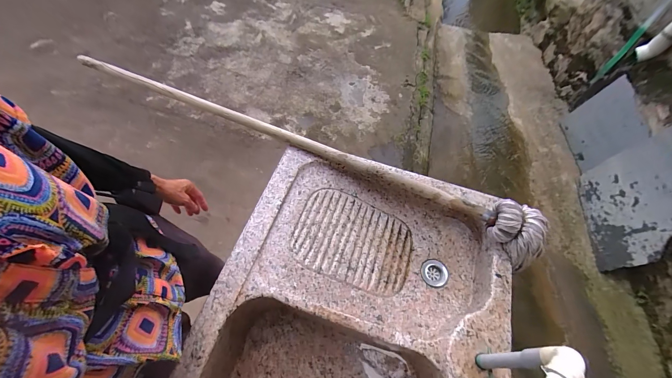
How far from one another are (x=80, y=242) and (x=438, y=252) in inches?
25.20

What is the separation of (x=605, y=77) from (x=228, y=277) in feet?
7.47

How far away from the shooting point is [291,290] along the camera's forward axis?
21.79 inches

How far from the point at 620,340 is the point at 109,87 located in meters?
2.81

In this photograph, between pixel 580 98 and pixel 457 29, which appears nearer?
pixel 580 98

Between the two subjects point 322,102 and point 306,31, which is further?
point 306,31

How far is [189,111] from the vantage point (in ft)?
5.14

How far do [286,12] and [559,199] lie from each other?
1991mm

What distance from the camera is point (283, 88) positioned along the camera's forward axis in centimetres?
175.3

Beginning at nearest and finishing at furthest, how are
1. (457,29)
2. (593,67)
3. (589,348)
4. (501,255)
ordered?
1. (501,255)
2. (589,348)
3. (593,67)
4. (457,29)

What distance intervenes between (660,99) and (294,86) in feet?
6.14

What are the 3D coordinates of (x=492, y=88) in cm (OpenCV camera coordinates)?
(107.2, -68.7, 194.2)

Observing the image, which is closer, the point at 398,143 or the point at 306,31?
the point at 398,143

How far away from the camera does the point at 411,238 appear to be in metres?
0.68

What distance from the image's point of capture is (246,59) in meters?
1.78

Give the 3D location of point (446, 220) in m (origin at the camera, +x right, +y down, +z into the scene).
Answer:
(0.276, 0.079, 0.704)

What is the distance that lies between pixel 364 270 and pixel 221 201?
985 millimetres

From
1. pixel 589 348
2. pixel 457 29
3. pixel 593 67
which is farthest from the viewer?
pixel 457 29

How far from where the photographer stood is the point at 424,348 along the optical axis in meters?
0.52

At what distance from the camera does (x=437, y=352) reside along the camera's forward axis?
0.51 m

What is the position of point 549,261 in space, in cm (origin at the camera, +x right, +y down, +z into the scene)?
(109.2, 37.2, 144.8)

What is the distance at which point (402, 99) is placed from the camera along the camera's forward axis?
1.76 m

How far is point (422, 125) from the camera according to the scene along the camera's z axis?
5.596ft
